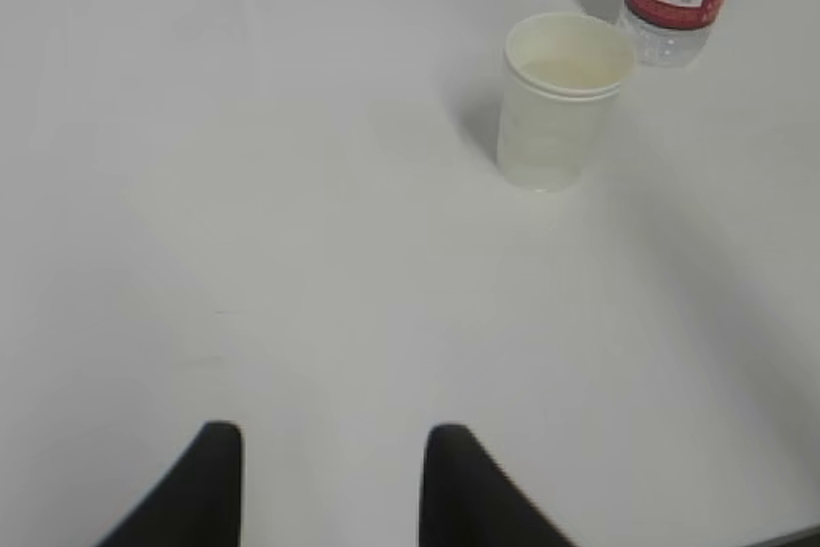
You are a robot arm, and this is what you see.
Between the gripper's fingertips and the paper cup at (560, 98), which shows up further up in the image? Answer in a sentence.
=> In the image, the paper cup at (560, 98) appears further up.
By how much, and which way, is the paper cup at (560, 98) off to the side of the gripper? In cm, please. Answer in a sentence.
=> To line the gripper up with the paper cup at (560, 98), it needs to move 12.2 cm to the right.
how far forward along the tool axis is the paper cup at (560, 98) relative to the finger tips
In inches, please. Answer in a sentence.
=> The forward offset of the paper cup at (560, 98) from the gripper's fingertips along the tool axis is 12.7 in.
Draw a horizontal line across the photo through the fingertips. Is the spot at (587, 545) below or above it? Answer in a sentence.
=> The spot at (587, 545) appears below the fingertips in the photo.
